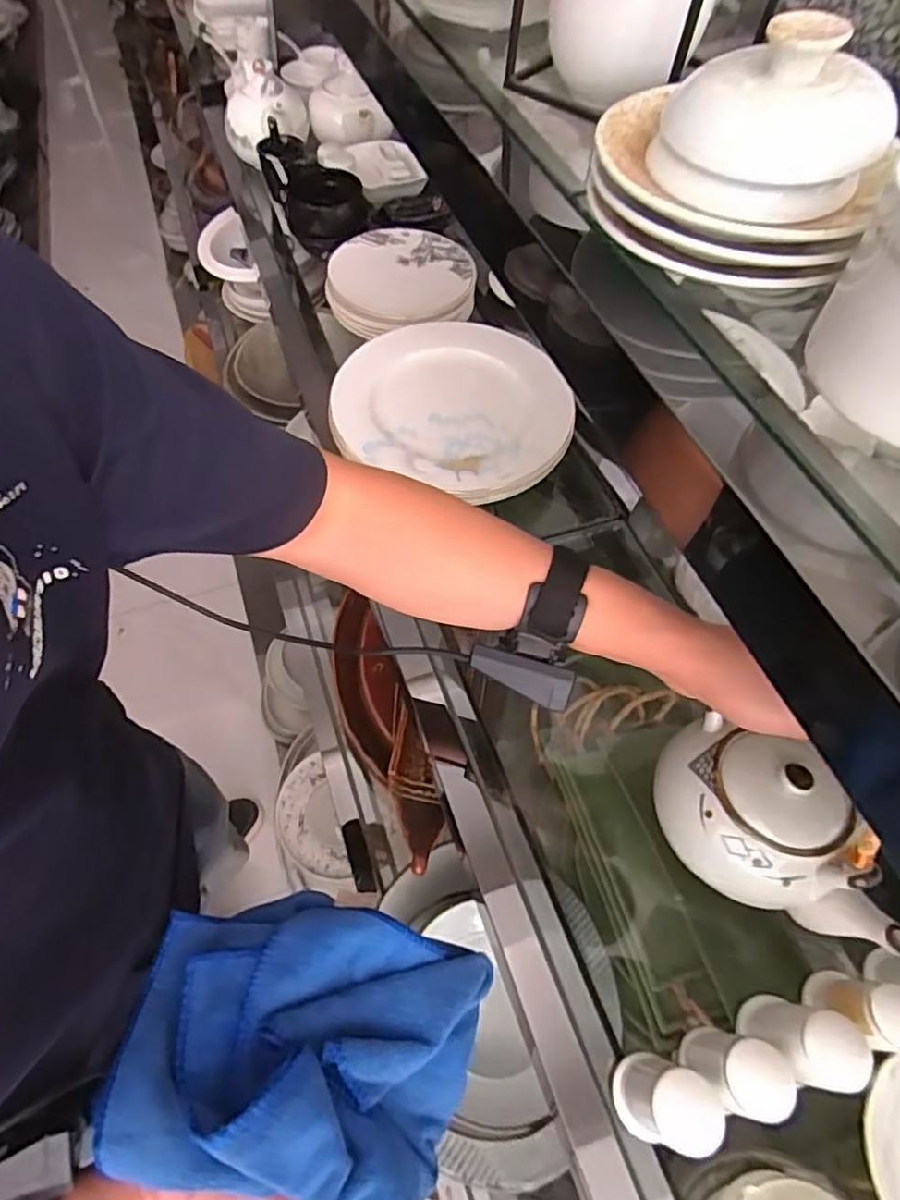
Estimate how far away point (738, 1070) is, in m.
0.383
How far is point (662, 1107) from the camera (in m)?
0.372
